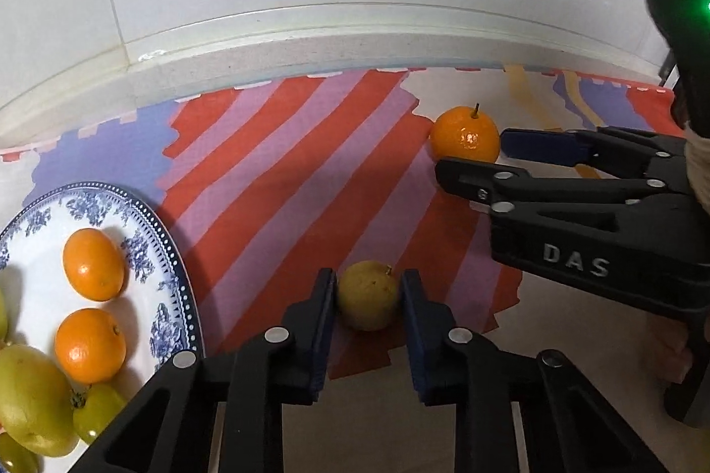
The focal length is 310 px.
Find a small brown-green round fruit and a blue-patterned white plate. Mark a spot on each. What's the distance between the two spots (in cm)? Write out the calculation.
Small brown-green round fruit: pixel (367, 285), depth: about 10.8 cm
Blue-patterned white plate: pixel (157, 314), depth: about 10.0 cm
Gap in the image plane: about 8.8 cm
Depth gap = 10.8 - 10.0 = 0.8 cm
Straight-line distance = sqrt(gap in the image plane^2 + depth gap^2) = sqrt(8.8^2 + 0.8^2) = 8.8 cm
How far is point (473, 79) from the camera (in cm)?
23.3
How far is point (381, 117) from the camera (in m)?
0.20
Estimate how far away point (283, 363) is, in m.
0.07
